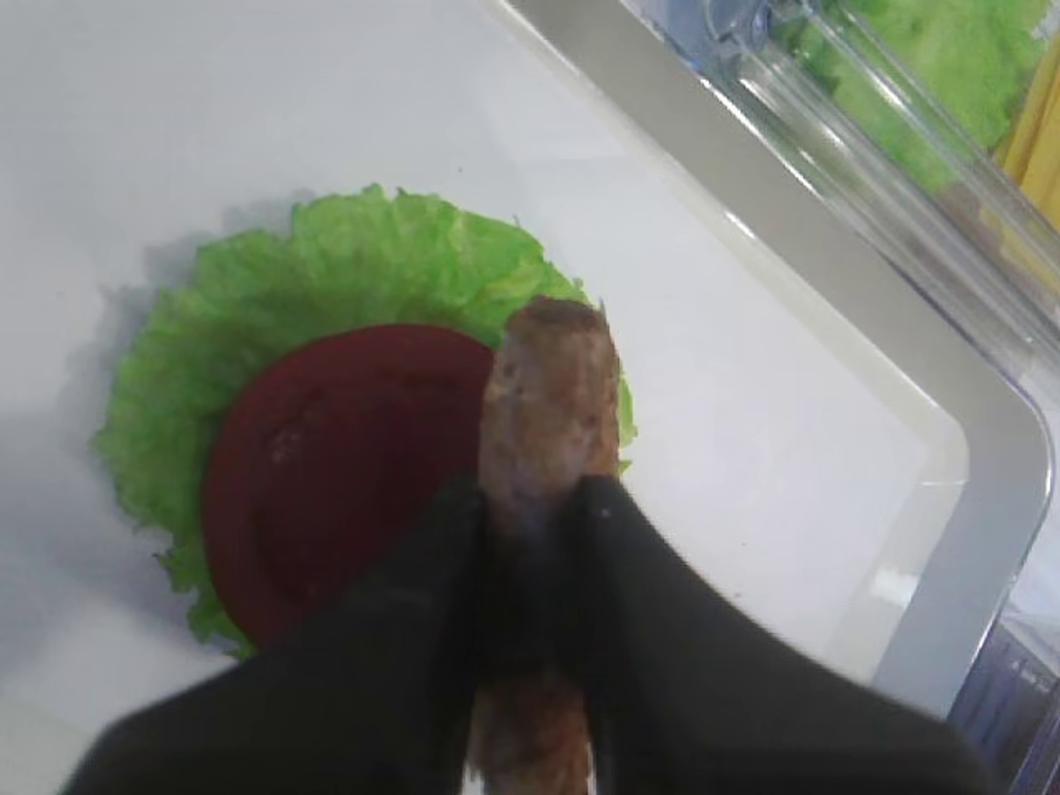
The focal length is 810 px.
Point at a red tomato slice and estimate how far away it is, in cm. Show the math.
Position in the image: (332, 466)
Endpoints: (208, 562), (465, 335)
Apparent size = sqrt((465 - 208)^2 + (562 - 335)^2) = 343 px
Actual size ≈ 7.2 cm
Distance from the camera = focal length * actual size / apparent size = 810 * 7.2 / 343 = 17.0 cm
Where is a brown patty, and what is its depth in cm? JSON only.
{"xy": [557, 416], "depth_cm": 11.6}
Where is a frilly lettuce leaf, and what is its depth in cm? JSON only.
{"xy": [332, 265], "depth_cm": 18.0}
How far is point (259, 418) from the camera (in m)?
0.168
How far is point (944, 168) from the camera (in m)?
0.202
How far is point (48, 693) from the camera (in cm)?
17.9
